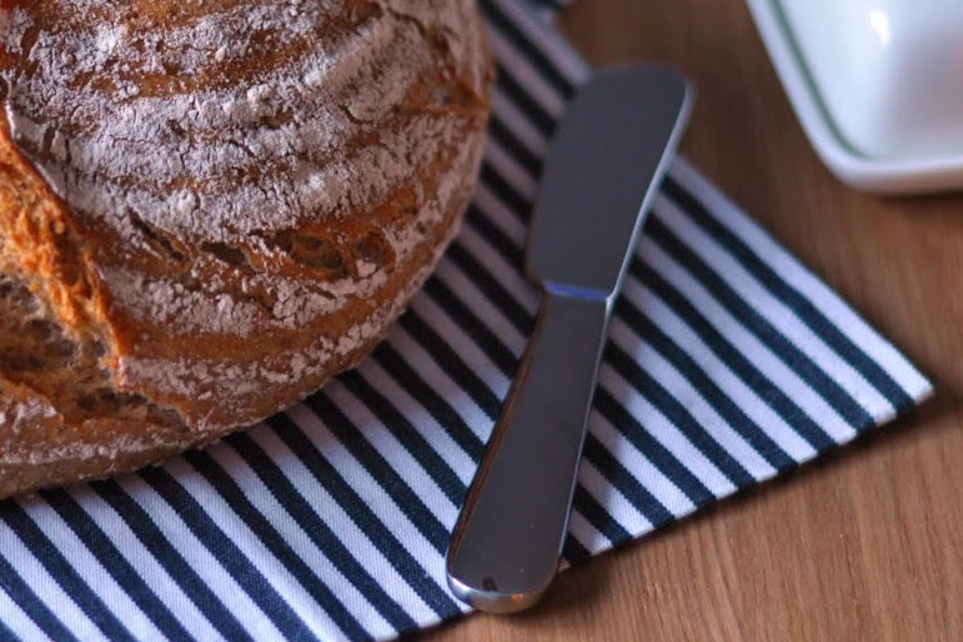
What's the range from the camera to the knife handle at [530, 464] (cm)? Return JSON. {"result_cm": 55.9}
What's the range from the camera to the point at [623, 232] (cm)? Return JSON. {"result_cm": 59.9}
What's the range from the camera to the point at [723, 48] (cm)? Return JSON. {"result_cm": 66.1}
What's the range from the camera to the point at [133, 155] (cm)? Return JSON. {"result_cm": 53.7}
What's the range from the camera to the point at [658, 361] (cm)? Return JSON. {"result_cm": 58.6}
Next, the distance between the point at [723, 48] and the knife handle at [530, 464]. [cm] Return JSON. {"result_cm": 14.8}
